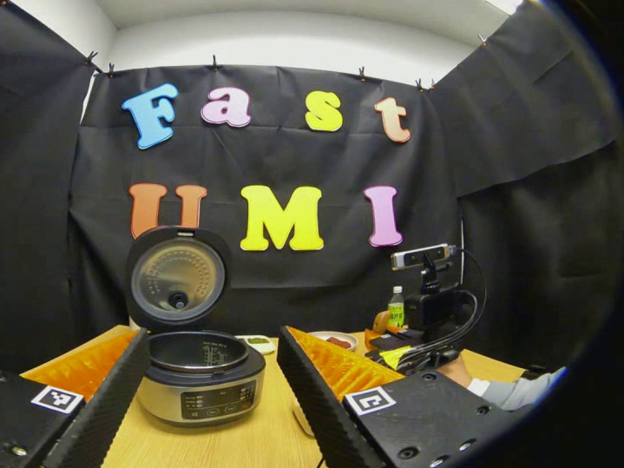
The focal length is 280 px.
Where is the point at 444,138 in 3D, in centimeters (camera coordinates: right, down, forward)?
(80.5, -56.8, 136.9)

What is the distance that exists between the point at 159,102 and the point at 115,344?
1.310 meters

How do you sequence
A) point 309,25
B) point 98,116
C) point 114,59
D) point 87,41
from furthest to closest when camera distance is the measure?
point 309,25
point 114,59
point 87,41
point 98,116

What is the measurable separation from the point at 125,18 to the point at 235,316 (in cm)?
282.0

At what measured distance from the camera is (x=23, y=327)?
52.5 cm

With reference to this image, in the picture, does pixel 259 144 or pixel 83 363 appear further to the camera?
pixel 259 144

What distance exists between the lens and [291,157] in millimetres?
1201

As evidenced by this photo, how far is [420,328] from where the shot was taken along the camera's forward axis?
1.093ft

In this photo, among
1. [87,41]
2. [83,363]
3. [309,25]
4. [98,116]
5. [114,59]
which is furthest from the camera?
[309,25]

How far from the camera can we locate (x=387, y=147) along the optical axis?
132.1cm

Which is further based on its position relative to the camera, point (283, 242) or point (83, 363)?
point (283, 242)

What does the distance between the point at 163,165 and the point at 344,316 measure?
1099mm

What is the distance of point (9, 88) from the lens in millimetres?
373

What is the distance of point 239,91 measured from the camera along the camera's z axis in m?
1.127

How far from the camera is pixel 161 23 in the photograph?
1447 mm

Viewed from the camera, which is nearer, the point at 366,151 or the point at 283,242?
the point at 283,242

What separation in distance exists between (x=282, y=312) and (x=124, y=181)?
0.924 m

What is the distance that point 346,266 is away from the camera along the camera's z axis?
121.2 cm

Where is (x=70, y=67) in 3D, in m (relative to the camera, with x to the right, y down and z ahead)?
(-1.003, -0.864, 0.649)

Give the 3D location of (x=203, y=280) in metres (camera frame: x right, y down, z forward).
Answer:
(-0.224, 0.117, 0.547)

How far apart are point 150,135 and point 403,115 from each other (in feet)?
4.322

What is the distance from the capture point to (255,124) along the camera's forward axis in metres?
1.151

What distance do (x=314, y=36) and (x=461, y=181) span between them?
5.402ft
